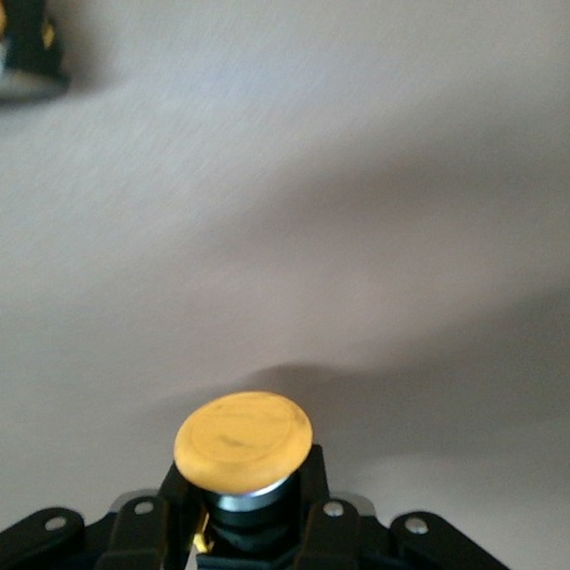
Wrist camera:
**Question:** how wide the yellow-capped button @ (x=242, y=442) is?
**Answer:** 3.9 cm.

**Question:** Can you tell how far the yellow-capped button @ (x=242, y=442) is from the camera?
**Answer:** 13.6 cm.

